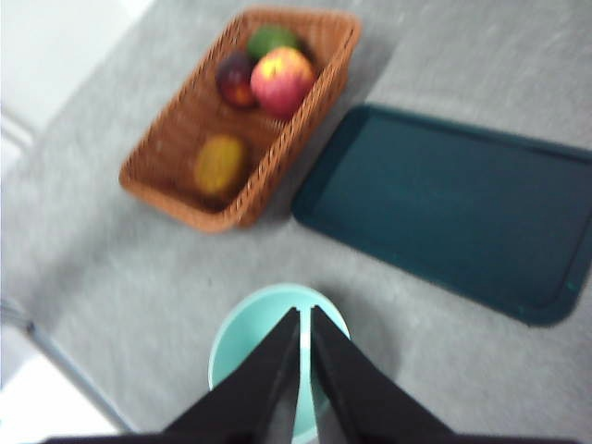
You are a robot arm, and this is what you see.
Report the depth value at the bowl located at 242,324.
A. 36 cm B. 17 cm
A

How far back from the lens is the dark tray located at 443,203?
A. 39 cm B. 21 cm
A

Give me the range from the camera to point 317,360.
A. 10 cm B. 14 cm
A

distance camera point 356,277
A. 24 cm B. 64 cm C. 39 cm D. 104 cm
C

